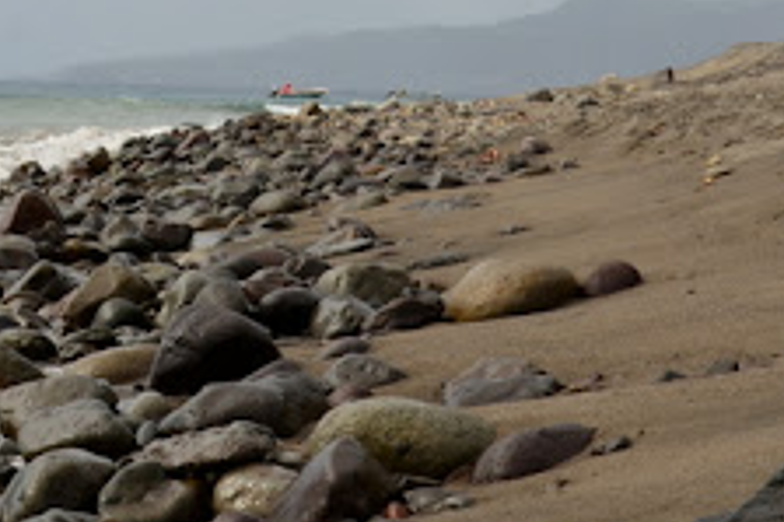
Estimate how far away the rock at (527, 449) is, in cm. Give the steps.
Endpoints: (473, 467), (597, 431)
Real size ≈ 39.3 cm
Size in the image = √((597 - 473)² + (467 - 431)²) = 129 px
Focal length ≈ 1720 px
Depth = focal length × real size / size in the image = 1720 × 39.3 / 129 = 524.0 cm
